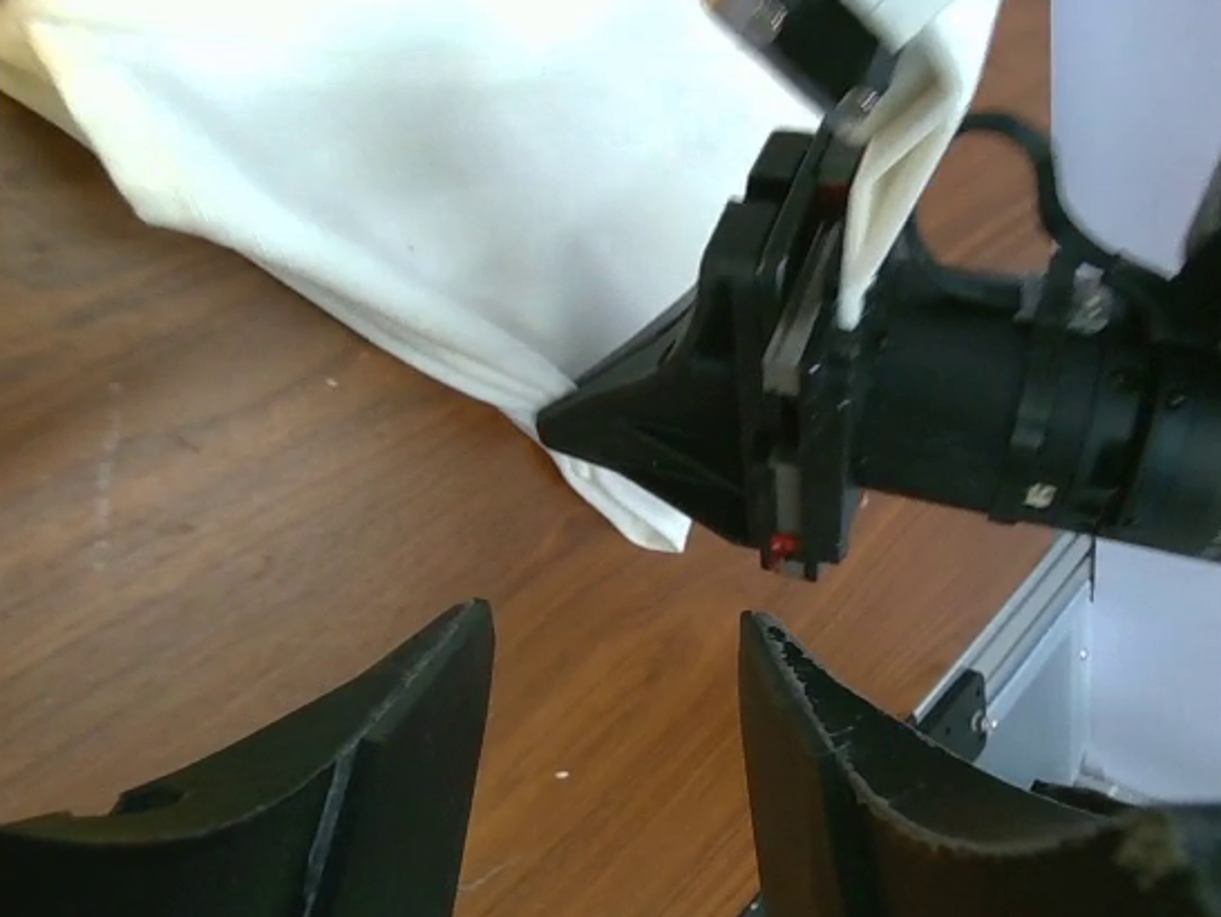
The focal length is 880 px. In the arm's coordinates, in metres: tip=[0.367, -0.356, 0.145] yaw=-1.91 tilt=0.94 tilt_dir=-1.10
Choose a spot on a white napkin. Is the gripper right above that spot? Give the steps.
White napkin: at (484, 146)
Spot straight below the gripper: (304, 494)
Offset right in the picture ≈ 0.055 m
Offset up in the picture ≈ 0.096 m
Picture right, in the arm's axes = (cos(yaw), sin(yaw)) = (cos(-1.91), sin(-1.91)) = (-0.333, -0.943)
Picture up, in the arm's axes = (-sin(yaw), cos(yaw)) = (0.943, -0.333)
Move = offset right × picture right + offset up × picture up = 0.055 × (-0.333, -0.943) + 0.096 × (0.943, -0.333) = (0.072, -0.084) m
Target = tip + move = (0.367, -0.356) + (0.072, -0.084) = (0.439, -0.440) m
Length of the move = √(0.072² + (-0.084)²) = 0.111 m
Lined up (within 0.02 m)? 0.111 ≥ 0.02, so no
